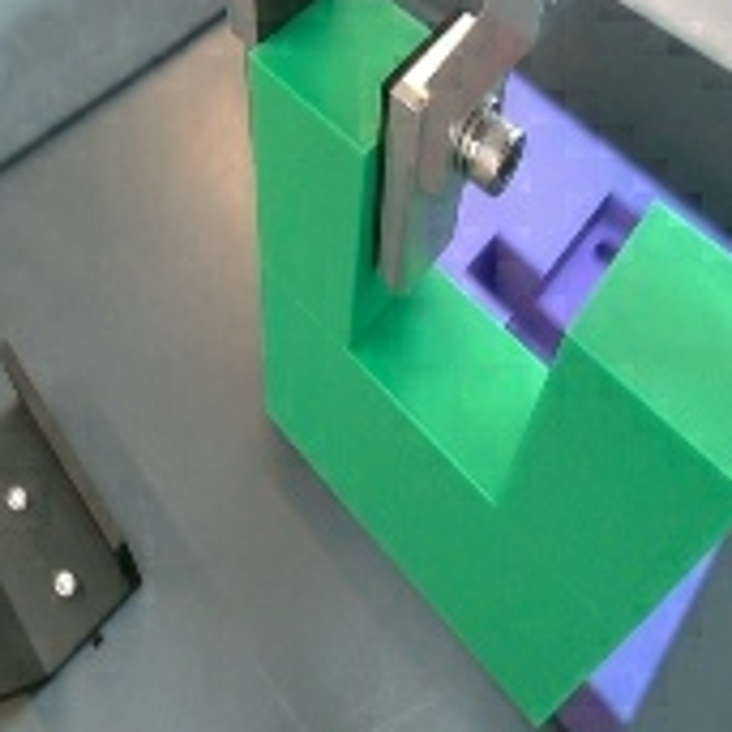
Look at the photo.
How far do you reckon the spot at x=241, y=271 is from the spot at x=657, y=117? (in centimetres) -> roughly 31.9 cm
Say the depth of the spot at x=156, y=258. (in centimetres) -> About 45.1 cm from the camera.
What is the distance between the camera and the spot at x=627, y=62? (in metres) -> The camera is 0.505 m from the spot at x=627, y=62.
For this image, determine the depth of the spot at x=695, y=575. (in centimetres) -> 33.1 cm from the camera.
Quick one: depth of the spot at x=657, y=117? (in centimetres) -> Roughly 50.6 cm.
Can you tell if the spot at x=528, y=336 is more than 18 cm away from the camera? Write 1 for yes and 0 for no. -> 1
